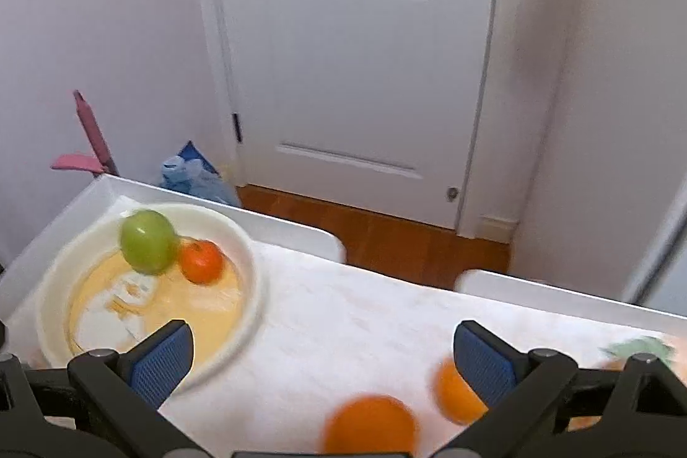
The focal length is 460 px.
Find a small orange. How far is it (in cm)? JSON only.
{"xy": [201, 261], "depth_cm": 38.1}
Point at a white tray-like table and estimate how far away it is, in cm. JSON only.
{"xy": [624, 314], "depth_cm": 32.2}
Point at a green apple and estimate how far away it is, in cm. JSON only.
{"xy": [148, 241], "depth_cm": 37.8}
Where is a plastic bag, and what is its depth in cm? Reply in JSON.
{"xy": [196, 178], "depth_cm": 104.6}
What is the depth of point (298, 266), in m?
0.409
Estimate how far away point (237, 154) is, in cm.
159.8
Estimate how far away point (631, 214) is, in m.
0.426
